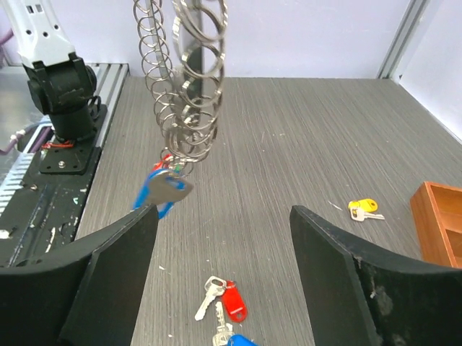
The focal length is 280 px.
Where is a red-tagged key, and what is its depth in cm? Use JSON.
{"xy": [233, 302], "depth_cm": 32.2}
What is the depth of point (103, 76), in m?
0.687
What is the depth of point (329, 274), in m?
0.095
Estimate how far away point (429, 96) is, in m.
0.686
